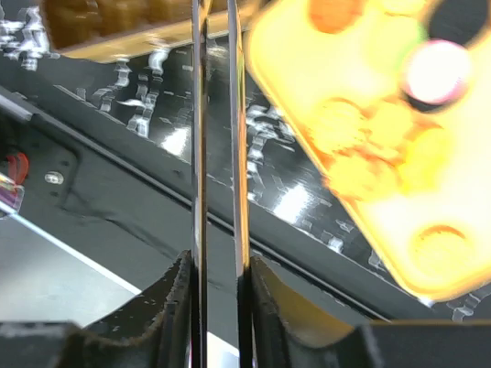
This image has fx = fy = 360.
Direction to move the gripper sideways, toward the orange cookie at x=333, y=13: right.
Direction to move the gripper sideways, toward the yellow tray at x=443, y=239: right.
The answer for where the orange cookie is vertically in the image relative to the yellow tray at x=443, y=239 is up.
